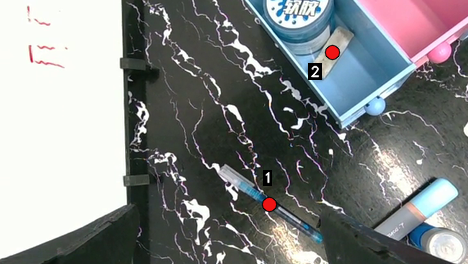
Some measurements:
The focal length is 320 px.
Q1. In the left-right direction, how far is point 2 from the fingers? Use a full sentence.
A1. Measured left/right from the fingertips, point 2 sits 10.6 centimetres right.

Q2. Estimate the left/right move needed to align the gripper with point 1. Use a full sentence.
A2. Measured left/right from the fingertips, point 1 sits 4.2 centimetres right.

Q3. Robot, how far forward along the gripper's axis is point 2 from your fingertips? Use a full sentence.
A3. The forward offset of point 2 from the gripper's fingertips along the gripper's axis is 23.7 centimetres.

